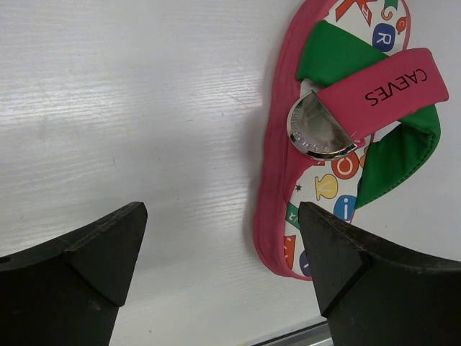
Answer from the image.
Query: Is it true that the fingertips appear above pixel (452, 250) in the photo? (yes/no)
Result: Yes
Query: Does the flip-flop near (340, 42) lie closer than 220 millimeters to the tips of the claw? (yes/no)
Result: Yes
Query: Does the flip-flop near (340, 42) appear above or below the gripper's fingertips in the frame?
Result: Above
